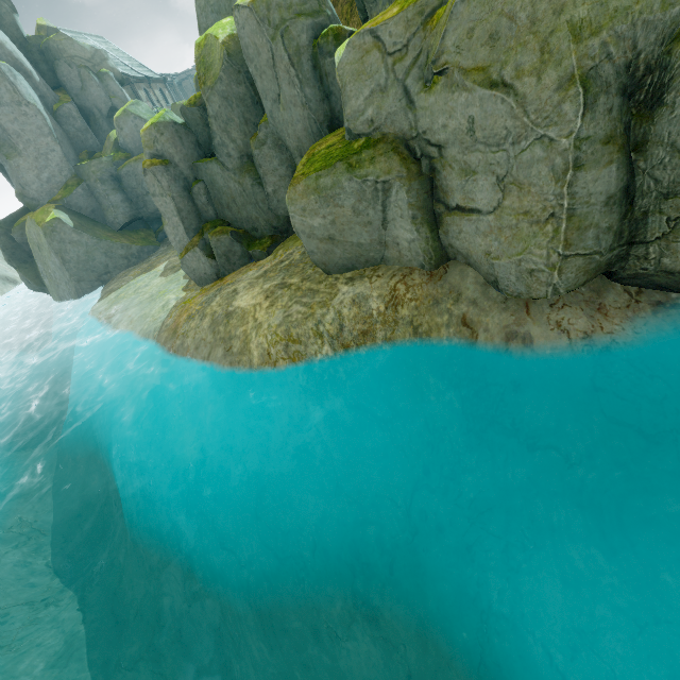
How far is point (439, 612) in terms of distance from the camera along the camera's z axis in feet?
22.3

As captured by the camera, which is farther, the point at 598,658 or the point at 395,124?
the point at 395,124

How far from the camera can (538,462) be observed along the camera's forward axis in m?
6.16

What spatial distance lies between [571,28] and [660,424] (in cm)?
574

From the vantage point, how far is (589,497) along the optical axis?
556 centimetres

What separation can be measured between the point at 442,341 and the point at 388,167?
386cm

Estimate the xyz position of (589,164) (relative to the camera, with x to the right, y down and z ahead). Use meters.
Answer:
(3.43, -2.42, 4.68)

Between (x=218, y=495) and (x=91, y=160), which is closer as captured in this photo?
(x=218, y=495)

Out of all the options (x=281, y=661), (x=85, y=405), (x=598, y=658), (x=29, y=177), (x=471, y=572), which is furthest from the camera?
(x=29, y=177)

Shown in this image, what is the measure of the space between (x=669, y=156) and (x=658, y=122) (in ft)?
1.58

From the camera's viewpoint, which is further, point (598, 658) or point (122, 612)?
point (122, 612)

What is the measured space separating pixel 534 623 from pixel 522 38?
8.54 m

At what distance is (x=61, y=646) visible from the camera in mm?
11094

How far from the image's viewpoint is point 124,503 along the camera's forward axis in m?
12.0

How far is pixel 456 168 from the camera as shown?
6.42 m

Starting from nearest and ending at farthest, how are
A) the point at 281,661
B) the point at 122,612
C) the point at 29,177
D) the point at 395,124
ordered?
the point at 395,124 → the point at 281,661 → the point at 122,612 → the point at 29,177

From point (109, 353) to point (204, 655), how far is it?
11.9m

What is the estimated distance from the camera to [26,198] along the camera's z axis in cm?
2447

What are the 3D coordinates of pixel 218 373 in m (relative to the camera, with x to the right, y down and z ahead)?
(-3.52, 0.97, 9.84)

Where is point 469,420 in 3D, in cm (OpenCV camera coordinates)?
(269, 167, 709)

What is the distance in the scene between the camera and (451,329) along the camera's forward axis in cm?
726

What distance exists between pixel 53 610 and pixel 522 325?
59.0ft

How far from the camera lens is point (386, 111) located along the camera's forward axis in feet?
22.6
